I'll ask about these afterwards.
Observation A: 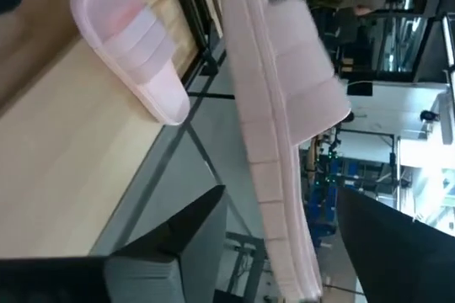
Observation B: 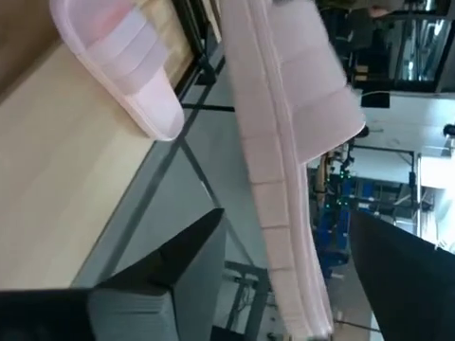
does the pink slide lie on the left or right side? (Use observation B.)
left

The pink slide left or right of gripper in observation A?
left

